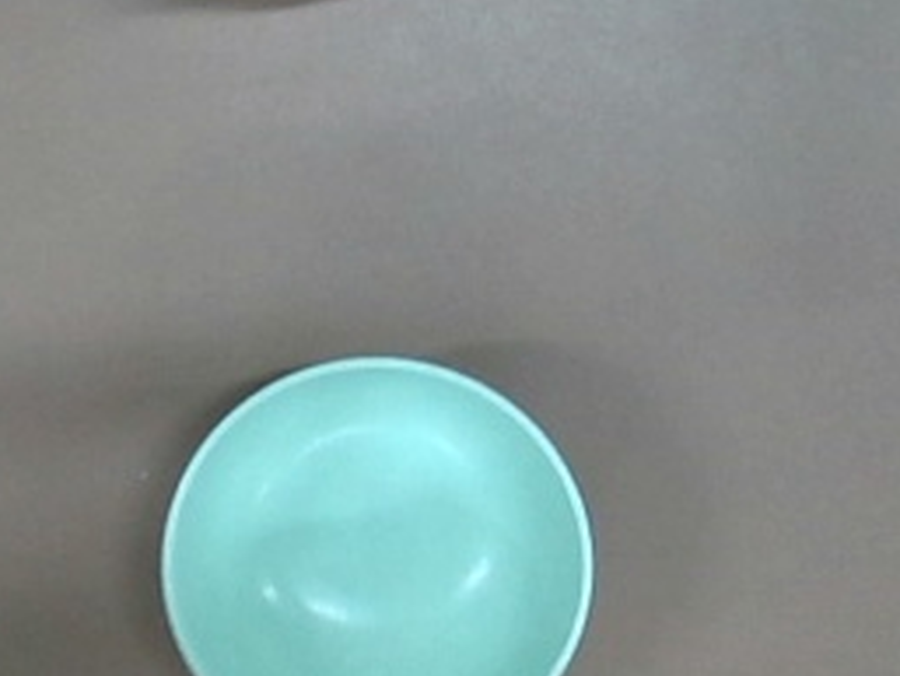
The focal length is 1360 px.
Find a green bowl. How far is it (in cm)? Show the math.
Location: (379, 548)
Edge pixels: (162, 565), (590, 565)
Span in the image = 590 - 162 = 428 px
Real span ≈ 13.6 cm
Distance from the camera = focal length · real span / span in the image = 1360 · 13.6 / 428 = 43.2 cm
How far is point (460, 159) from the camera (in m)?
0.451
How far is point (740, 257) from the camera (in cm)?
45.0
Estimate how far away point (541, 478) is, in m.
0.434
